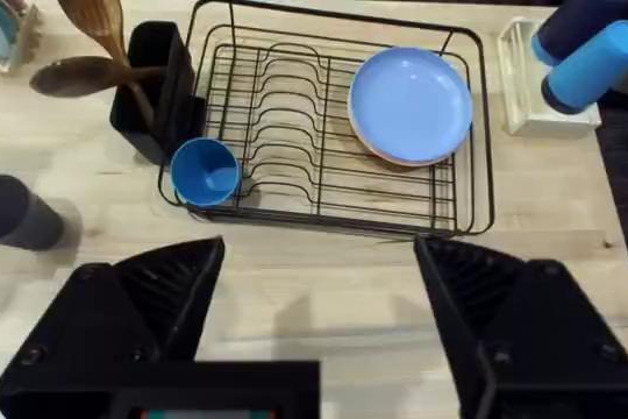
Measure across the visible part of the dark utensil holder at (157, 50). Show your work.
Physical size ≈ 16.8 cm
Edge pixels: (141, 23), (160, 162)
Size in pixels = √((160 − 141)² + (162 − 23)²) = 140 px
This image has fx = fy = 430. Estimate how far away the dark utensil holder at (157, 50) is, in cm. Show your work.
Depth = focal length × physical size / size in pixels = 430 × 16.8 / 140 = 51.6 cm
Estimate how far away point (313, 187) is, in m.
0.602
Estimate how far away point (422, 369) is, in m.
0.540
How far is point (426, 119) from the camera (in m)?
0.608
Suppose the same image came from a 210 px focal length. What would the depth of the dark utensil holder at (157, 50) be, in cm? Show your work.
Depth = focal length × physical size / size in pixels = 210 × 16.8 / 140 = 25.2 cm
